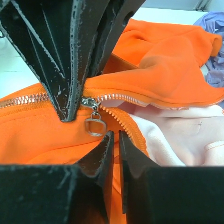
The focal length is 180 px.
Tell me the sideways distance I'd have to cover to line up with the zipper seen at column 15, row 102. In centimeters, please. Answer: Left: 7.5 centimeters.
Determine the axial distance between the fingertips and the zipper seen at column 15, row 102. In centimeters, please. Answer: About 1.0 centimeters.
